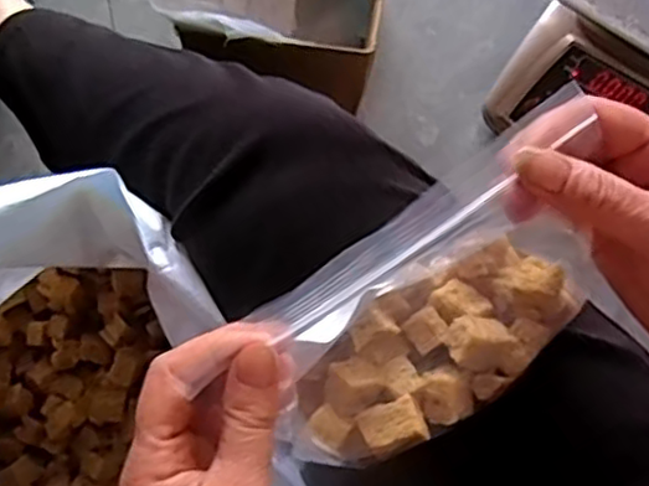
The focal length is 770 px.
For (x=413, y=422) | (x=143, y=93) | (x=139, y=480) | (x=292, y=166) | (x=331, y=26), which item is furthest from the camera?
(x=331, y=26)

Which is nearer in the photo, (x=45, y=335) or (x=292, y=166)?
(x=292, y=166)

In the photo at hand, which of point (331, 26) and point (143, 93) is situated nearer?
point (143, 93)

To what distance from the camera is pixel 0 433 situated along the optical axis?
0.559 meters

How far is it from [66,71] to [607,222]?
0.426m

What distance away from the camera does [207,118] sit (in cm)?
47.4

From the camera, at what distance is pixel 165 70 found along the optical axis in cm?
53.0

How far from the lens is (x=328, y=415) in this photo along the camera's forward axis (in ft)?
1.152

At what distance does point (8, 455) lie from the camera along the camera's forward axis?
56.3cm

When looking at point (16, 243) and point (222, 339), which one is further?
point (16, 243)

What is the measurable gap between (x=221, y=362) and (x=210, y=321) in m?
0.168

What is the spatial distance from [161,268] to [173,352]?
163 mm

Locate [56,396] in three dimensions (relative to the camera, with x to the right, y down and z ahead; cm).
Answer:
(-20.2, 11.5, 58.2)

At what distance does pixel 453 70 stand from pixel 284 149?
391mm

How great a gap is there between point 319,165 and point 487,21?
1.432 feet

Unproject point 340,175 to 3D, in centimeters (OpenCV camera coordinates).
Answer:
(0.9, -3.8, 43.2)

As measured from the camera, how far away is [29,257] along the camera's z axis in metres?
0.487

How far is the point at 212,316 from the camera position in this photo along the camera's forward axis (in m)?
0.471

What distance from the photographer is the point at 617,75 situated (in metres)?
0.702

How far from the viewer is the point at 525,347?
1.224 ft

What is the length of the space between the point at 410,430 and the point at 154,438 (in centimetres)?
11.4

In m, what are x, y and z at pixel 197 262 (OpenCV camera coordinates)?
(-0.079, 0.012, 0.480)

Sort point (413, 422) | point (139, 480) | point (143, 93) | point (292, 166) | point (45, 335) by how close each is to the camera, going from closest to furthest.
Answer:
point (139, 480)
point (413, 422)
point (292, 166)
point (143, 93)
point (45, 335)
